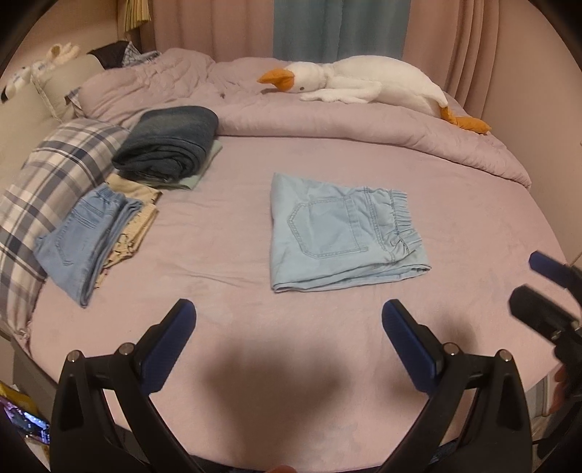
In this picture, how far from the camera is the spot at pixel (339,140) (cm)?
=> 51.5 cm
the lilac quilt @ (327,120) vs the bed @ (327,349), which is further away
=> The lilac quilt
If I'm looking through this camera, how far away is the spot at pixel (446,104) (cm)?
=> 53.0 cm
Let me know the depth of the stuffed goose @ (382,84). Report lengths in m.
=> 0.534 m
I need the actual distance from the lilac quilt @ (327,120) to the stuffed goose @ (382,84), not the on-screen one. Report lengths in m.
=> 0.279 m
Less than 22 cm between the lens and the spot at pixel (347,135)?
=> No
